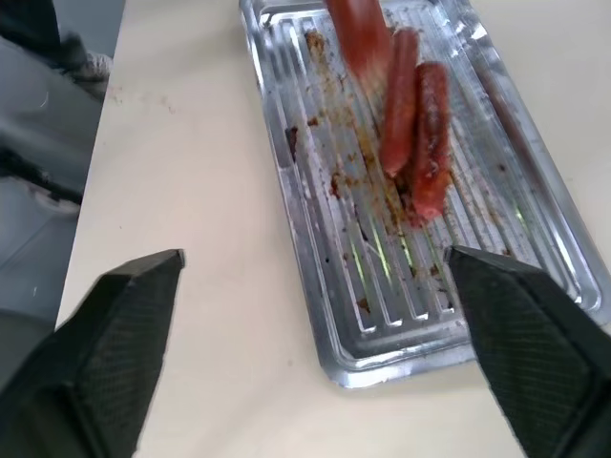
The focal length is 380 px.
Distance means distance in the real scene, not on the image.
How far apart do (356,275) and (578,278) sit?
11.1 cm

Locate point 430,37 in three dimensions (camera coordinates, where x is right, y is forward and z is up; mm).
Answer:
(83, 238, 120)

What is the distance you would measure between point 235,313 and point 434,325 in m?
0.095

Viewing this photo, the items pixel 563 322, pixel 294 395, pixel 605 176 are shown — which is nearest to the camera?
pixel 563 322

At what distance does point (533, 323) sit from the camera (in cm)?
6.6

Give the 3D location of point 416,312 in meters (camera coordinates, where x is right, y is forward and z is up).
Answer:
(0.056, 0.181, -0.041)

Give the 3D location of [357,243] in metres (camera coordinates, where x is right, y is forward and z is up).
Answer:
(0.029, 0.192, -0.009)

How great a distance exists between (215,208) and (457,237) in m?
0.127

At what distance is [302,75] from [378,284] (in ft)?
0.424

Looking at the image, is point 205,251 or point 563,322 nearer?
point 563,322

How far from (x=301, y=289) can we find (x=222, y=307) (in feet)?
0.126

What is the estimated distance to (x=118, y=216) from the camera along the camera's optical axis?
194 millimetres

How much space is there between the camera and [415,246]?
0.636 ft

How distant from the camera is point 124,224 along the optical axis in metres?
0.193

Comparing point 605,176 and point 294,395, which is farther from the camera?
point 605,176

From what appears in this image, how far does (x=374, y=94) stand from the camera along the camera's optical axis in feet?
0.721

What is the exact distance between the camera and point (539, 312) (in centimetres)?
6.5

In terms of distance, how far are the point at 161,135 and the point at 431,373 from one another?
7.38 inches

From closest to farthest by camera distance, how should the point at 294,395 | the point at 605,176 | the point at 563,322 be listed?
the point at 563,322 < the point at 294,395 < the point at 605,176

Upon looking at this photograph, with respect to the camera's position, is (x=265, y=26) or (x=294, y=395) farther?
(x=265, y=26)

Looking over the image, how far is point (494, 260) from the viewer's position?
0.081 meters

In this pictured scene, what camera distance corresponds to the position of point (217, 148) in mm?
209

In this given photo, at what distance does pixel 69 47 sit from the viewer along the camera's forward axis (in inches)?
37.56
